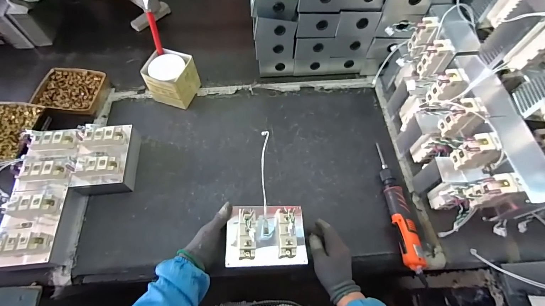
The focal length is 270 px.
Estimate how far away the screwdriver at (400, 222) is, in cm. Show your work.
Edge pixels: (377, 142), (419, 278)
True size across the view ≈ 32.6 cm
Apparent size = √((419 - 377)² + (278 - 142)²) = 142 px
Depth = focal length · true size / apparent size = 270 · 32.6 / 142 = 62.0 cm
